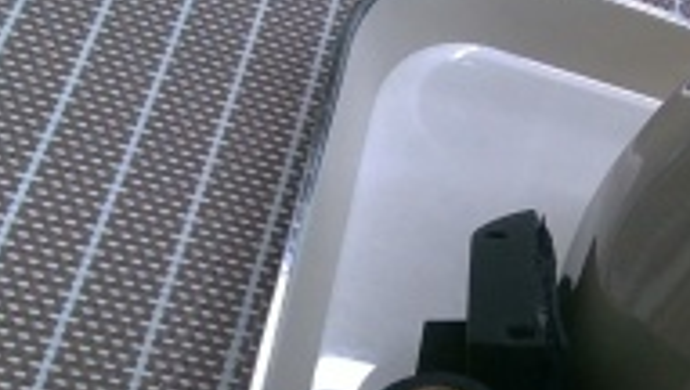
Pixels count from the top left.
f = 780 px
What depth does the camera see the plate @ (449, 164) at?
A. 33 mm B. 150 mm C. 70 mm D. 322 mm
B. 150 mm

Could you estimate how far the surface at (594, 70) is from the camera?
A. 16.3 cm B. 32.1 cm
A. 16.3 cm

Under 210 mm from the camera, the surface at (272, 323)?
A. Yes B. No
A. Yes

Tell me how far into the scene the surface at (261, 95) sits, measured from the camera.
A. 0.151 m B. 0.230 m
A. 0.151 m

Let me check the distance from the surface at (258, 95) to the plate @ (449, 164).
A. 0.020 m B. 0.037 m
B. 0.037 m

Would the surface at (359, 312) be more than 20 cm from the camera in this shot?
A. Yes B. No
B. No

